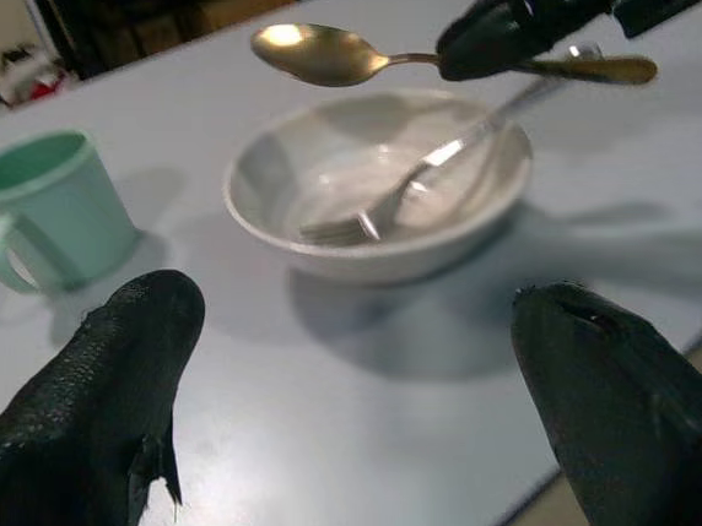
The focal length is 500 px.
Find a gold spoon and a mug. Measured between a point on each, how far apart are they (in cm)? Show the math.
Gold spoon: at (324, 55), depth ≈ 25.0 cm
Mug: at (46, 195), depth ≈ 28.5 cm
Offset in the image plane ≈ 17.0 cm
Depth offset = 28.5 - 25.0 = 3.5 cm
Distance = sqrt(offset in the image plane^2 + depth offset^2) = sqrt(17.0^2 + 3.5^2) = 17.4 cm
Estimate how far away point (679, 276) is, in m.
0.248
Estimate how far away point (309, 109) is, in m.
0.321
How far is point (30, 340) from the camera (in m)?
0.300
